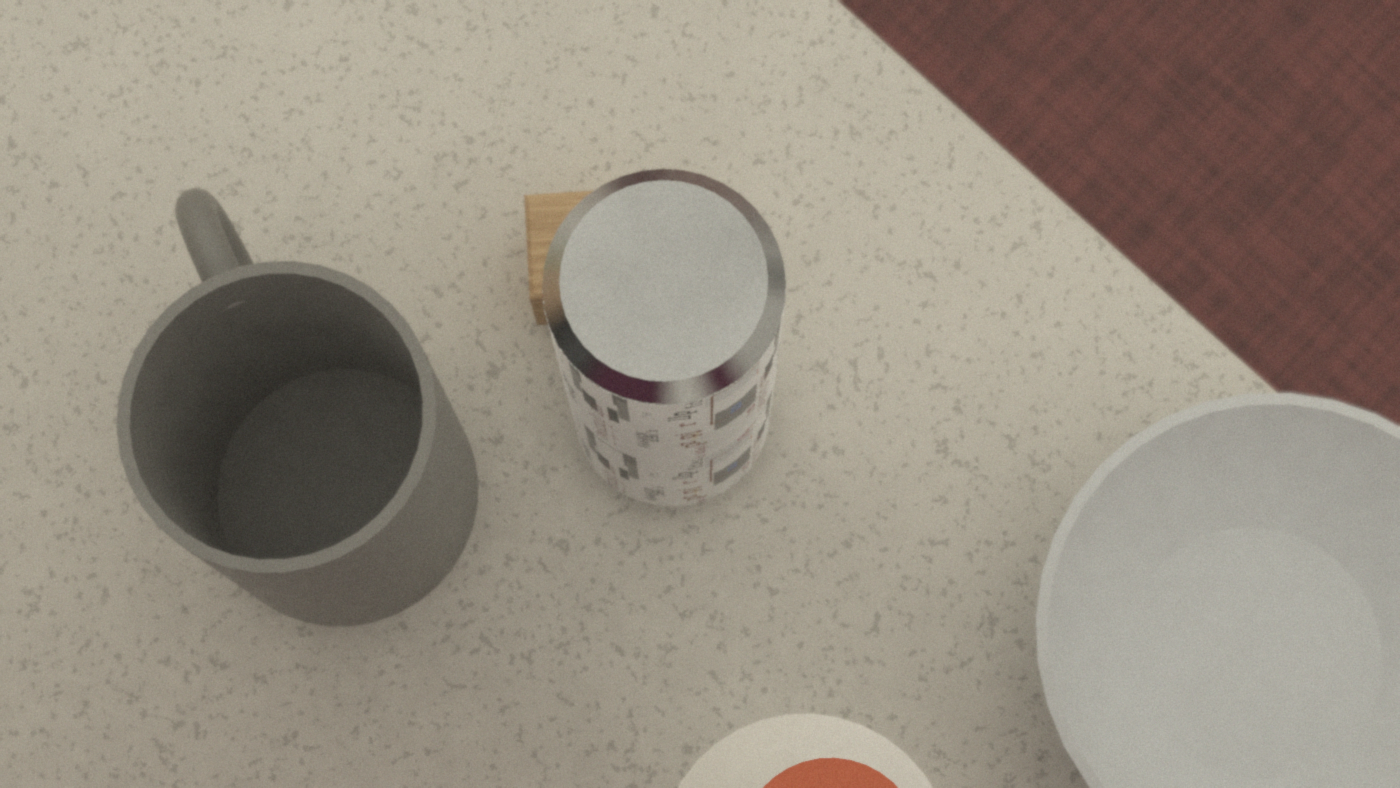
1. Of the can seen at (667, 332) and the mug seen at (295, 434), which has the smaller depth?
the can
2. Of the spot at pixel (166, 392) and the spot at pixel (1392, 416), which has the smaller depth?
the spot at pixel (166, 392)
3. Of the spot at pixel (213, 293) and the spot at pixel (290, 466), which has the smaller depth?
the spot at pixel (213, 293)
